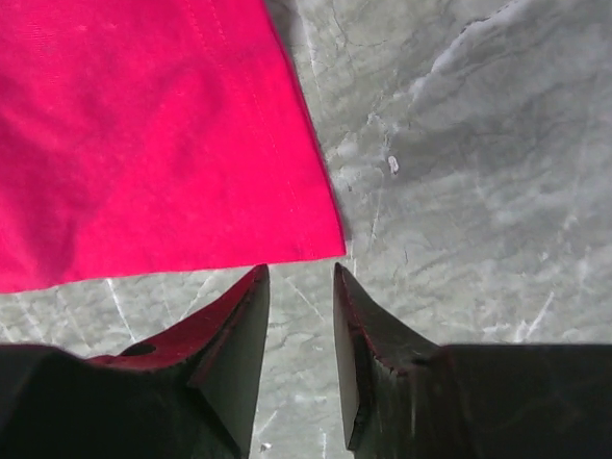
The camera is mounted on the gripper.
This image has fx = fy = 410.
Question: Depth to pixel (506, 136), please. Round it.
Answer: ~15 cm

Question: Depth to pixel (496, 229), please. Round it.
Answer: ~17 cm

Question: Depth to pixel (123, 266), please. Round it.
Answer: ~22 cm

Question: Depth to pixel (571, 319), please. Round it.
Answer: ~19 cm

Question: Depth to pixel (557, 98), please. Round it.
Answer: ~14 cm

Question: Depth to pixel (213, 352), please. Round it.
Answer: ~8 cm

